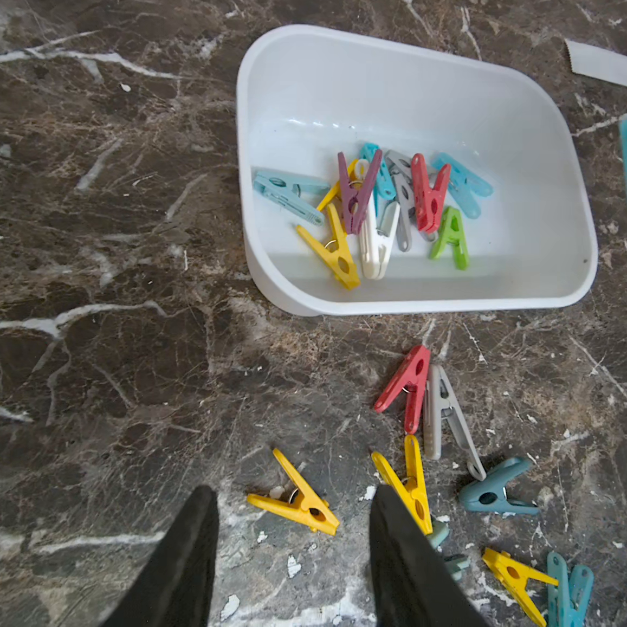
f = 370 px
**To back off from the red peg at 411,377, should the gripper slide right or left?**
left

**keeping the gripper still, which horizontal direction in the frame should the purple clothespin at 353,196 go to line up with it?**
left

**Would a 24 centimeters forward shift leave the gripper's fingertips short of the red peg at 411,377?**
nope

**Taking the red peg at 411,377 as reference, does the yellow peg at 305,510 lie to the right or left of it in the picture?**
left

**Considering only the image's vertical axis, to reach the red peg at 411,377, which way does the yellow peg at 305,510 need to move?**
up

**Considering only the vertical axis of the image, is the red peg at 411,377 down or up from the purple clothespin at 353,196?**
down

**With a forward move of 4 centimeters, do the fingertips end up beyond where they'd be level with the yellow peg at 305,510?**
nope

